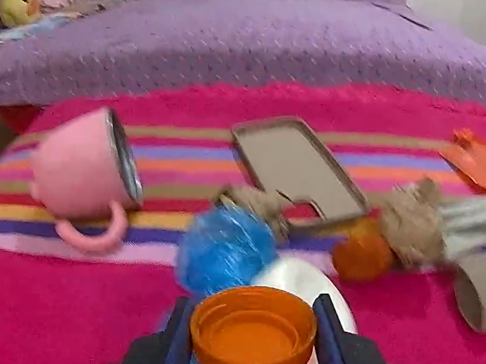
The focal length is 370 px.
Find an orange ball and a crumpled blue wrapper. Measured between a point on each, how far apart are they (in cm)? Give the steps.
Orange ball: at (364, 254), depth ≈ 20.7 cm
Crumpled blue wrapper: at (220, 248), depth ≈ 17.7 cm
Difference in the image plane ≈ 8.0 cm
Depth difference = 20.7 − 17.7 = 3.0 cm
Straight-line distance = √(difference in the image plane² + depth difference²) = √(8.0² + 3.0²) = 8.5 cm
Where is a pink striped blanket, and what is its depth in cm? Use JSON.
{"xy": [13, 314], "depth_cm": 19.0}
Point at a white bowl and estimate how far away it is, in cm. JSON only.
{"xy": [301, 281], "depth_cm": 17.1}
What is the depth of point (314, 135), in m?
0.338
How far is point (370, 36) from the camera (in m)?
0.936
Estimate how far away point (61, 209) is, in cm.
23.6
